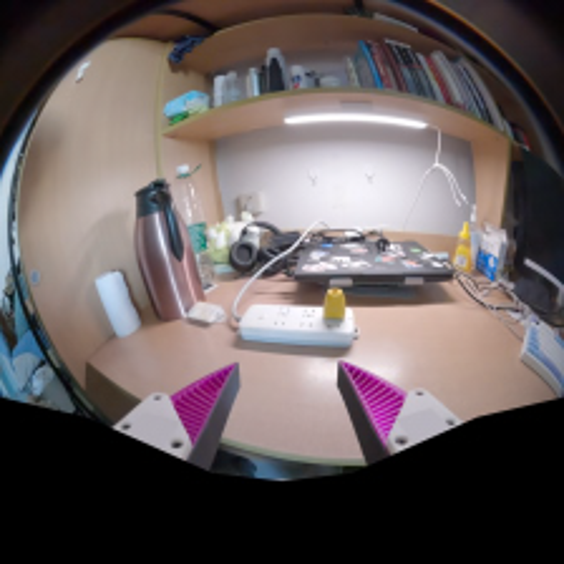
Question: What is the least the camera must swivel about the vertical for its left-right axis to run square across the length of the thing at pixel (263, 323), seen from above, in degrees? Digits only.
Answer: 75

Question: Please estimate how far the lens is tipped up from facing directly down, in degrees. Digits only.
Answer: 66

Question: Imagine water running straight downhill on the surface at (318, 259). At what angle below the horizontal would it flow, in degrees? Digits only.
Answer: 1

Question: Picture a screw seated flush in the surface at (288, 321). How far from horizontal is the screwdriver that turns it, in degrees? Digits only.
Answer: 89

